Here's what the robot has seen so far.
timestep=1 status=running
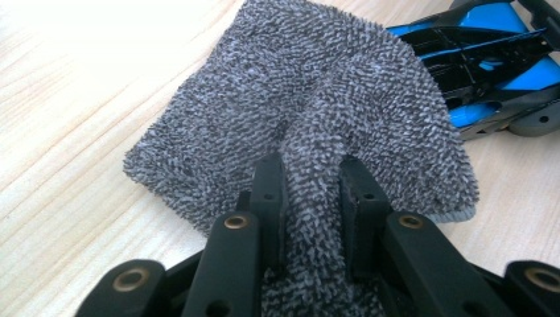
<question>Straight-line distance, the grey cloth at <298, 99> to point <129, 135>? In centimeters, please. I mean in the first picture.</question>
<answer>I get 9.3 cm.</answer>
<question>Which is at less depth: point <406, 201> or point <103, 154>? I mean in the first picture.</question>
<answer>That's point <406, 201>.</answer>
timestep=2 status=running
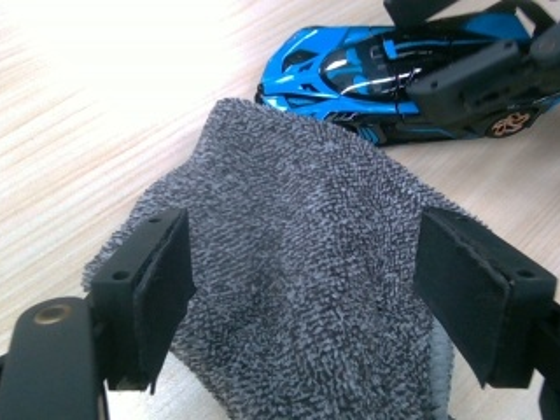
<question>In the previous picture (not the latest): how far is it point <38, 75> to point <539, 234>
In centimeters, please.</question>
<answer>About 26.8 cm, straight-line.</answer>
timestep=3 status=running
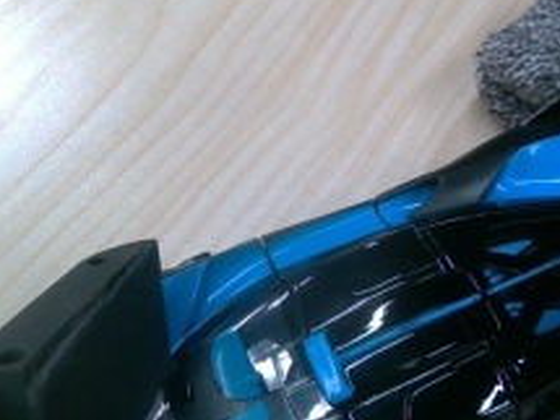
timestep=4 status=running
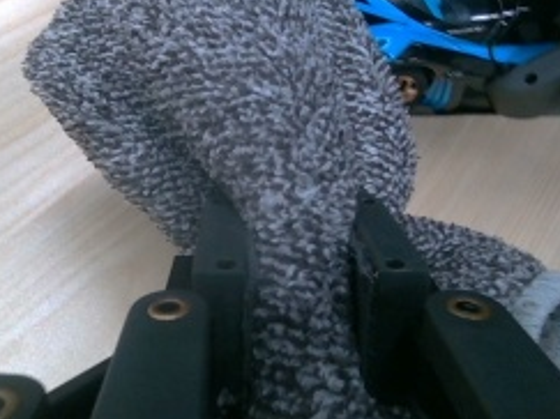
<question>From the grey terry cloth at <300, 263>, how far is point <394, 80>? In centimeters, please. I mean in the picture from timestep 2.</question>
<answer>About 10.5 cm apart.</answer>
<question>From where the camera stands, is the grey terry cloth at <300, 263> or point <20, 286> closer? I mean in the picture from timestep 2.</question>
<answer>The grey terry cloth at <300, 263> is nearer the lens.</answer>
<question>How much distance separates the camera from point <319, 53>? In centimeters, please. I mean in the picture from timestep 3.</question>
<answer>Around 17.1 cm.</answer>
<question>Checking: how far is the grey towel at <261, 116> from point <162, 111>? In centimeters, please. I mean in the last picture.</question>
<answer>1.9 cm or so.</answer>
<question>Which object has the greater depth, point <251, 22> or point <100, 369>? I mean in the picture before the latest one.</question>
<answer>Point <251, 22> is further.</answer>
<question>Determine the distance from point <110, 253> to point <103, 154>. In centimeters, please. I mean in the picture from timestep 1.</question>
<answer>approx 4.8 cm</answer>
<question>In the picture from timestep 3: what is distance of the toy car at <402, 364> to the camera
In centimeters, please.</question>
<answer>Close to 8.7 cm.</answer>
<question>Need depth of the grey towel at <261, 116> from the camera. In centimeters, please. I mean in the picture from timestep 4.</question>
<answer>8.9 cm from the camera.</answer>
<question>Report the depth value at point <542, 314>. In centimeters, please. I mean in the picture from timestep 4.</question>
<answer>It's about 8.7 cm away.</answer>
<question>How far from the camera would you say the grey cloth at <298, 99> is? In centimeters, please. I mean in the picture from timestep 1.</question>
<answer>I'd estimate 10.7 cm.</answer>
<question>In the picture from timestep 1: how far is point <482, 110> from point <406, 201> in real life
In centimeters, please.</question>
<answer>6.8 cm</answer>
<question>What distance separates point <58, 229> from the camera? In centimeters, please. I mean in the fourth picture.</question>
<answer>About 15.8 cm.</answer>
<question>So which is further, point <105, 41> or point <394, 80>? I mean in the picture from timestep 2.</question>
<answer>Looks like point <105, 41>.</answer>
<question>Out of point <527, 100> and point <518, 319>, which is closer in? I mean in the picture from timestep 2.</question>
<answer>point <518, 319></answer>
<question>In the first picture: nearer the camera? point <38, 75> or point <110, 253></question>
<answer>Point <110, 253>, by the look of it.</answer>
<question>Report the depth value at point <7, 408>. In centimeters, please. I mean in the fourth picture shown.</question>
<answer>Estimated at 5.3 cm.</answer>
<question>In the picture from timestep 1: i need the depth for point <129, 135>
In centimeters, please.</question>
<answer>Around 14.6 cm.</answer>
